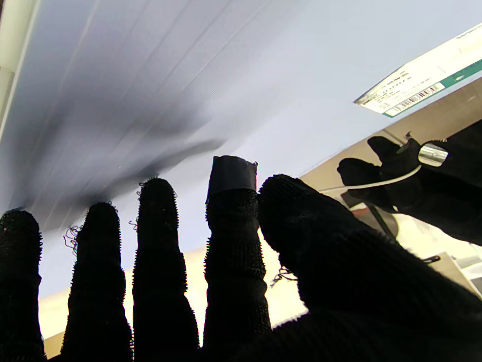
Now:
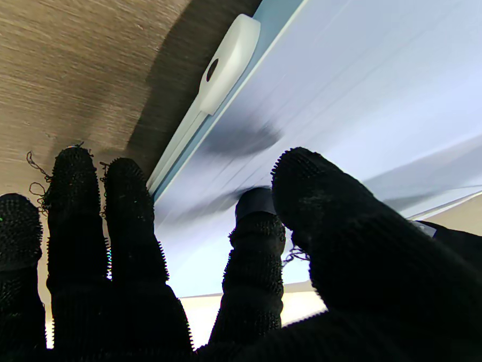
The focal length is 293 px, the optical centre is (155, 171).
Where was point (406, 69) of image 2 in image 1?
[211, 10]
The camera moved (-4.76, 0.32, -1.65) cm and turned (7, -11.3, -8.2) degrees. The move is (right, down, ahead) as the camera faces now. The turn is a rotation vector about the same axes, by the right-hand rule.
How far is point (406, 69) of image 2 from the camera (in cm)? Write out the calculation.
Match in image 1: (211, 10)
Lens distortion: small
With the camera's turn undone = (211, 10) rotated by (-7, 11.3, 8.2) degrees = (290, 59)
Parallax in x = 290 - 406 = -116 px
Pixels from centre = 290 - 155 = 135 px
Depth = (focal length * move right - pixels from centre * move ahead) / parallax = (293 * (-4.76) - 135 * (-1.65)) / (-116) = (-1394.68 - (-222.75)) / (-116) = -1171.93 / (-116) = 10.1 cm
